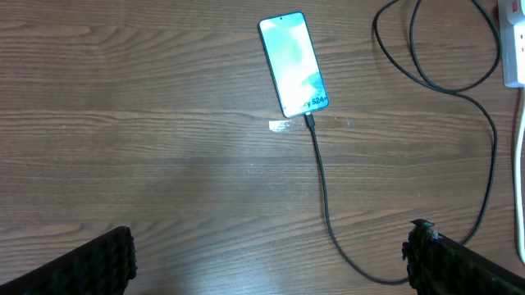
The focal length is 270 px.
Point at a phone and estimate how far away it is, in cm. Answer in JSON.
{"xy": [283, 29], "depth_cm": 41.3}
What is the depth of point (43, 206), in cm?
36.7
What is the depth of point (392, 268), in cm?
43.6
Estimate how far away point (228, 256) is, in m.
0.400
